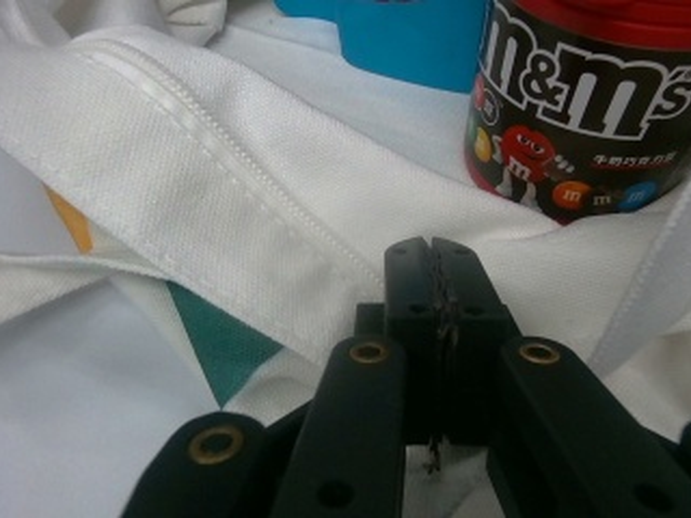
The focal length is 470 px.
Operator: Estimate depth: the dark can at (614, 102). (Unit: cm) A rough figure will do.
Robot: 10 cm.
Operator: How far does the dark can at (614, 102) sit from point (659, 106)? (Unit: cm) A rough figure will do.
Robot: 1 cm.
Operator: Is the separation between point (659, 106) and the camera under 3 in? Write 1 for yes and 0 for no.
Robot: 0
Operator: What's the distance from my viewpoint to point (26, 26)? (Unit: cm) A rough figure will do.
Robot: 12 cm.
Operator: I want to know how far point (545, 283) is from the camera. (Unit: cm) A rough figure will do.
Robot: 10 cm.
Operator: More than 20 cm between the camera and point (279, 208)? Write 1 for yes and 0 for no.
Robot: 0
